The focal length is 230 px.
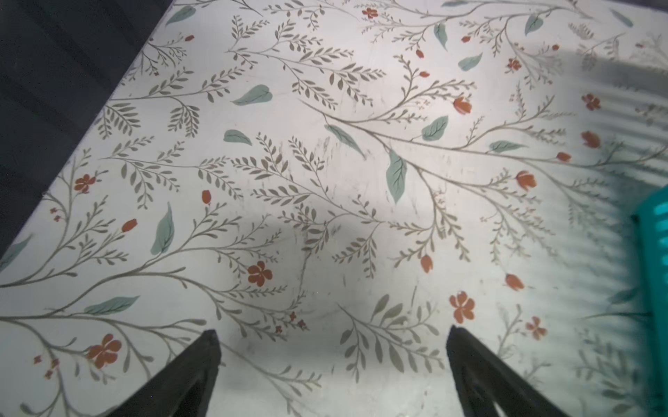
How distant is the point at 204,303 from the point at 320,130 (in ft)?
0.449

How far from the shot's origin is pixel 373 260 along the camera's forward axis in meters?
0.153

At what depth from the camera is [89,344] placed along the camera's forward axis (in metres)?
0.132

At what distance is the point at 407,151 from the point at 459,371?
136mm

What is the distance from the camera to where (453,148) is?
7.22 inches

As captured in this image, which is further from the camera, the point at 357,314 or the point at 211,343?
the point at 357,314

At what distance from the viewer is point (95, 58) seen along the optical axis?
0.205m

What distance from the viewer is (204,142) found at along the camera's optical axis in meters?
0.177

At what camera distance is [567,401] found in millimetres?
130

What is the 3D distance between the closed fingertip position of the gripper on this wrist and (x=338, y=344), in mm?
48

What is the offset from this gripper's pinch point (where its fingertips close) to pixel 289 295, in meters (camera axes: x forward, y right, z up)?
(0.050, -0.027, 0.001)

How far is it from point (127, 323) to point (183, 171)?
0.308 feet

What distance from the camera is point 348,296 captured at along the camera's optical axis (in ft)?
0.476

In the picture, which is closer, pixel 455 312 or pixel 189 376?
pixel 189 376

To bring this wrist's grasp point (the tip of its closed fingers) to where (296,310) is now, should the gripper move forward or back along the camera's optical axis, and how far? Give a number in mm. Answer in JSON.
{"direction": "forward", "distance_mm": 47}

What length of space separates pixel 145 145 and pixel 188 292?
0.110 metres

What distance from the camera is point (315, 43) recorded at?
21.5 cm

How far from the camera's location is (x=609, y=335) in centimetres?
14.2

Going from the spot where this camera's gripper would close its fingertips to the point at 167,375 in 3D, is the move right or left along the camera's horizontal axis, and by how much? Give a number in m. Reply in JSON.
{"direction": "left", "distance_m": 0.048}

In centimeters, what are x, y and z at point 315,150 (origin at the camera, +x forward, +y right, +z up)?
(17.8, -1.4, 4.1)

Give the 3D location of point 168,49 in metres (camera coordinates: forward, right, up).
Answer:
(0.206, -0.147, 0.132)

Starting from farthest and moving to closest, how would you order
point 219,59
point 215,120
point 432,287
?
point 219,59 > point 215,120 > point 432,287

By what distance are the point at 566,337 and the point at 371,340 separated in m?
0.118

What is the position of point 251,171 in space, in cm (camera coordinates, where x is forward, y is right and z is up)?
(17.1, -6.0, 2.5)

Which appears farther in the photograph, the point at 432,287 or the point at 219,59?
the point at 219,59

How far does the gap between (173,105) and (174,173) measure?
5.9 cm

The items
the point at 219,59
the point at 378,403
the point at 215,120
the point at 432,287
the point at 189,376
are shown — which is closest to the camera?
the point at 189,376
